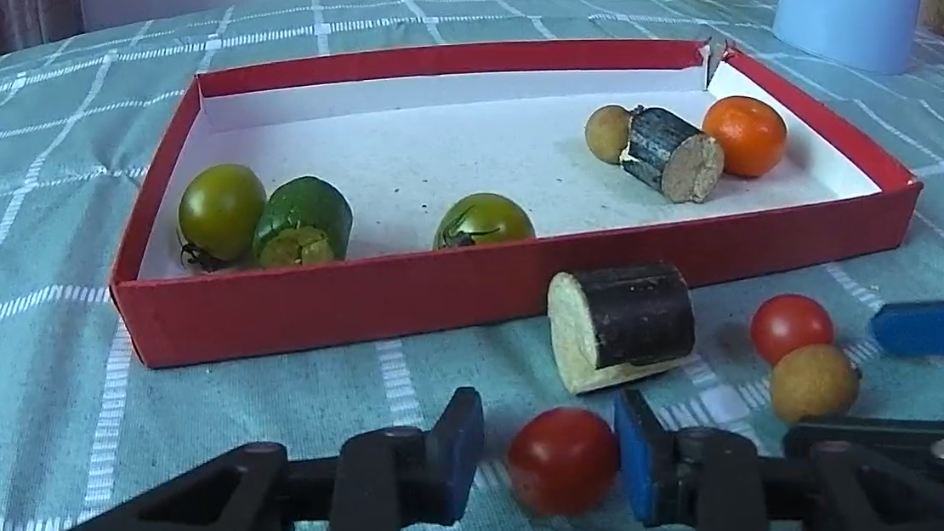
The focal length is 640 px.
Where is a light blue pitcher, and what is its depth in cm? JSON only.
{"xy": [848, 6], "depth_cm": 52.0}
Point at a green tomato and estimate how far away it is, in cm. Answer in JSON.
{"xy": [224, 202], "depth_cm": 19.9}
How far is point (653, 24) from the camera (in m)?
0.55
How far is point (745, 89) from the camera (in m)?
0.37
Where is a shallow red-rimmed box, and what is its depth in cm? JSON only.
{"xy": [432, 125], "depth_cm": 32.0}
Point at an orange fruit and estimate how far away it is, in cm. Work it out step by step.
Position in the image: (748, 128)
Endpoints: (727, 97), (767, 171)
Size in the image = sqrt((767 - 727)^2 + (171 - 97)^2) = 84 px
Real size ≈ 4.2 cm
Depth = focal length * real size / size in the image = 640 * 4.2 / 84 = 32.0 cm
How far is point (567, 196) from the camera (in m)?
0.28
